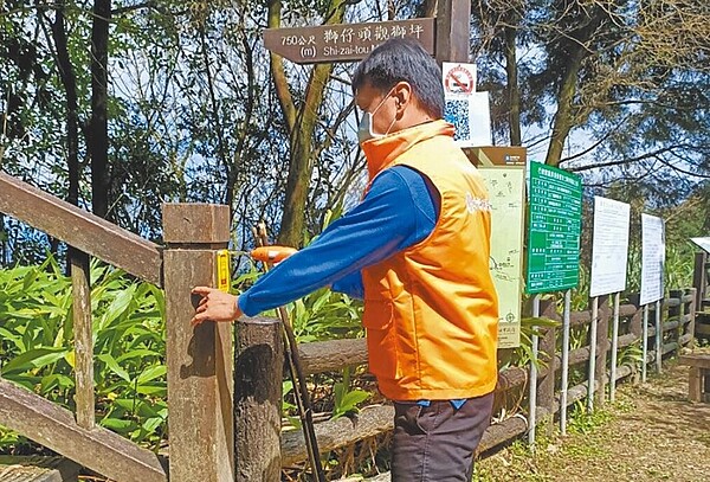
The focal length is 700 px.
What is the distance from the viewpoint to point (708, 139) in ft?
33.1

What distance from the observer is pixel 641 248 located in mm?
6570

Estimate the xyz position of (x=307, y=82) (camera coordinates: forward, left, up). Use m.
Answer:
(8.05, 0.55, 1.81)

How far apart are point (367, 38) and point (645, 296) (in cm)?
451

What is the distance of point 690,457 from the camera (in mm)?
4754

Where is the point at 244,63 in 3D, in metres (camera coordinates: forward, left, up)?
(8.98, 1.41, 2.27)

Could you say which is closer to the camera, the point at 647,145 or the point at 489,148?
the point at 489,148

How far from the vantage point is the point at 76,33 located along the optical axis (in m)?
8.34

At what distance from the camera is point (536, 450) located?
454 cm

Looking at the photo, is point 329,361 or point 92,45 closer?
point 329,361

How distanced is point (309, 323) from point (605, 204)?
123 inches

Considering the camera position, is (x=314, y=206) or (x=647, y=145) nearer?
(x=314, y=206)

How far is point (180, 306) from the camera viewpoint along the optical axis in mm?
1910

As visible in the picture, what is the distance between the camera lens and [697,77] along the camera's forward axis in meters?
9.59

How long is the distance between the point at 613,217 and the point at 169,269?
4569 mm

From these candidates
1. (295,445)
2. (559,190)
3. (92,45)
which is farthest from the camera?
(92,45)

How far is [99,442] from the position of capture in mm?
1969

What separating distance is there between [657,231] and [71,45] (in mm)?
6929

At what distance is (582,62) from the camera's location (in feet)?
29.9

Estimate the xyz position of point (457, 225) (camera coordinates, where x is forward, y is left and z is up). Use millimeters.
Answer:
(1705, -248, 37)

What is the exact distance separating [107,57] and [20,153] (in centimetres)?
150

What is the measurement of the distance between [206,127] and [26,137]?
2.21 metres

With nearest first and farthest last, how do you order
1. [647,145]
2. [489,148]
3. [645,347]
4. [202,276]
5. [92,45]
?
[202,276], [489,148], [645,347], [92,45], [647,145]
